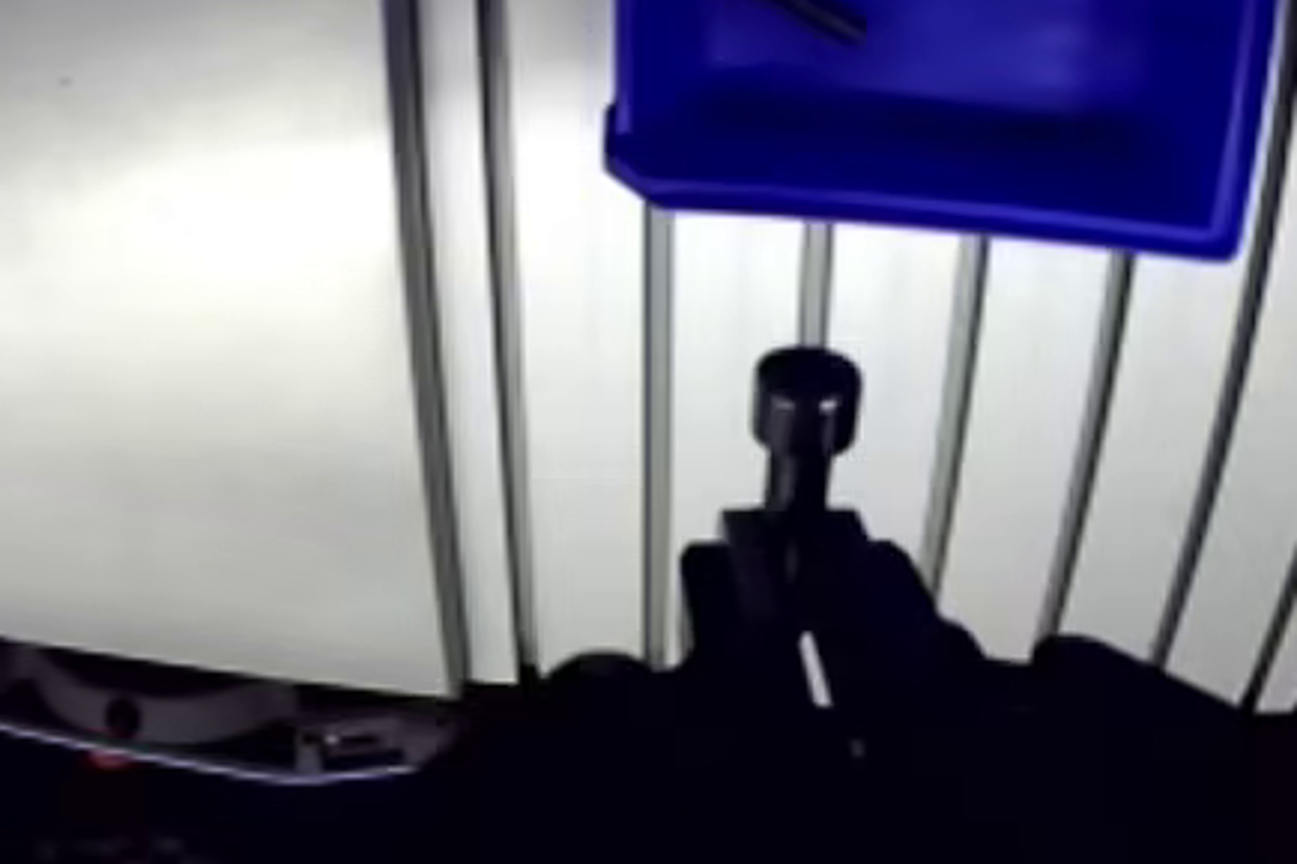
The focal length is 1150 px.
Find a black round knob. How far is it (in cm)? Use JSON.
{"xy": [805, 381], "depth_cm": 15.7}
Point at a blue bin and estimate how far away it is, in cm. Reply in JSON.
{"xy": [1035, 109], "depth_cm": 31.6}
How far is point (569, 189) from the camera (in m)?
0.353
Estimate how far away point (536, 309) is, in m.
0.373
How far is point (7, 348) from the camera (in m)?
0.396
